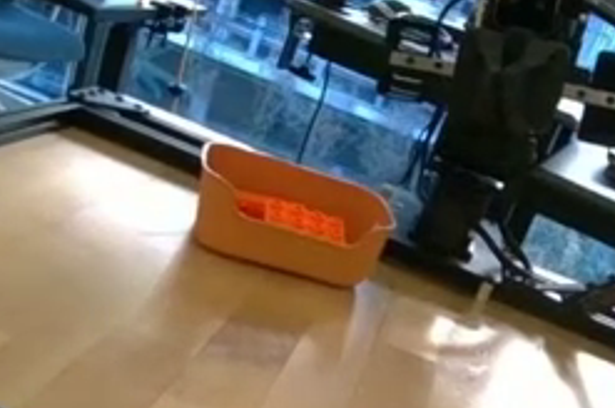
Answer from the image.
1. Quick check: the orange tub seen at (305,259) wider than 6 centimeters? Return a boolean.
True
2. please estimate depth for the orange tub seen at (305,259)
24.1 inches
